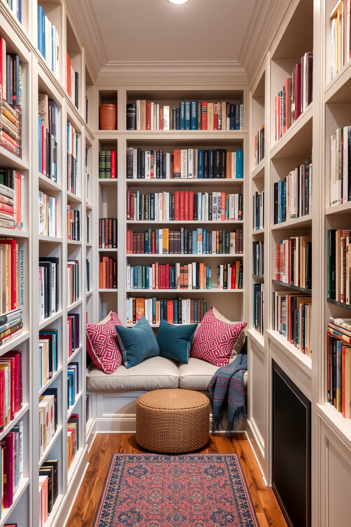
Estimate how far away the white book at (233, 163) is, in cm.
330.7
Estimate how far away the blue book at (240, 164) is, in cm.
329.5
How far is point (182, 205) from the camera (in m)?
3.31
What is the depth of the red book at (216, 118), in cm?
325.0
